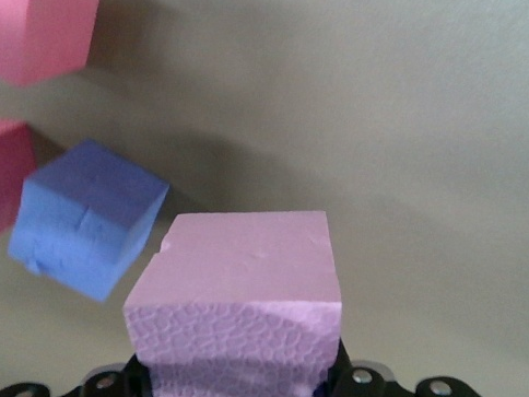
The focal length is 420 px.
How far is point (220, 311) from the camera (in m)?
0.111
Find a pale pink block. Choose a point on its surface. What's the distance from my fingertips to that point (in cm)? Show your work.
Where the fingertips would meet: pixel (245, 335), depth ≈ 16.4 cm
Pale pink block: pixel (233, 311), depth ≈ 11.0 cm
Ahead = object depth − fingertip depth = 11.0 − 16.4 = -5.4 cm
Right of the fingertips ≈ 0.0 cm
Down from the fingertips ≈ -2.6 cm
Straight-line distance = √(ahead² + right² + down²) = √((-5.4)² + 0.0² + (-2.6)²) = 6.0 cm
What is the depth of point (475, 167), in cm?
24.1
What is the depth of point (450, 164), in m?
0.242
